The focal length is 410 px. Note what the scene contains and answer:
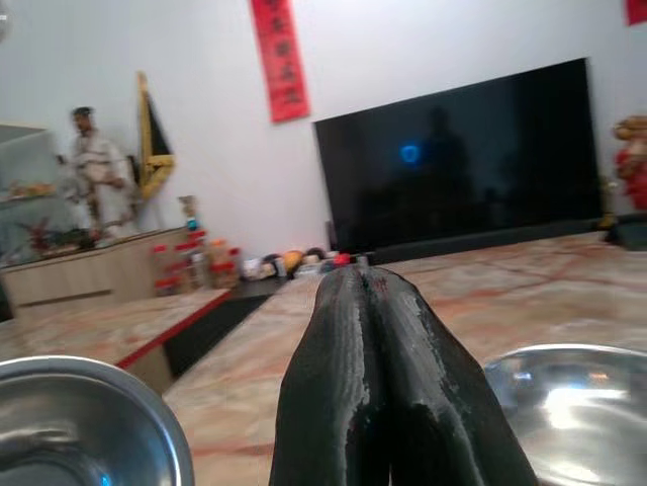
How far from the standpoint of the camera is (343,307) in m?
0.08

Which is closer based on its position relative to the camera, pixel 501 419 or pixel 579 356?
pixel 501 419

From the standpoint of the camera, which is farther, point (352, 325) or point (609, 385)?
point (609, 385)

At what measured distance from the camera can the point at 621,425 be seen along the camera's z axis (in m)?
0.29

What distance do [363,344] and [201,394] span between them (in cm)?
51.8

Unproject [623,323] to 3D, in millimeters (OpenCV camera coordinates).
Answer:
(353, 102, 480)

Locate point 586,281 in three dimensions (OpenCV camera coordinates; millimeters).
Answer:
(417, 72, 645)

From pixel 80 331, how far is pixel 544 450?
3.378 feet

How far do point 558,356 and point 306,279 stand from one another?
0.75 m

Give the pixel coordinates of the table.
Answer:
(445,304)

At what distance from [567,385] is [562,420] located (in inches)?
1.27

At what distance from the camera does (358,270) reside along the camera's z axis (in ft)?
0.32

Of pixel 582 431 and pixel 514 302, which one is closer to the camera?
pixel 582 431

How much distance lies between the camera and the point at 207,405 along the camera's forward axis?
1.615ft

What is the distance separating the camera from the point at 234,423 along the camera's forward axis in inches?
17.26

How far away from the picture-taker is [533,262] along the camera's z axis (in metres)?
0.82

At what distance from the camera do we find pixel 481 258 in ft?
3.00

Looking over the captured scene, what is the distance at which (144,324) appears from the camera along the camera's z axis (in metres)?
0.95
